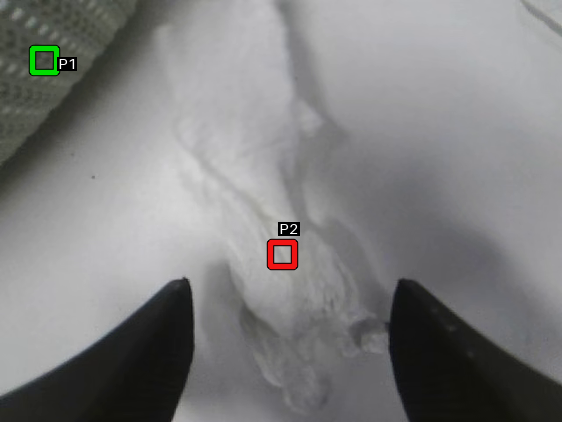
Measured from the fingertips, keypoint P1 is 9 centimetres away.
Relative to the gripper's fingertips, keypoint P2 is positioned 0 centimetres left, 1 centimetre up and 2 centimetres forward.
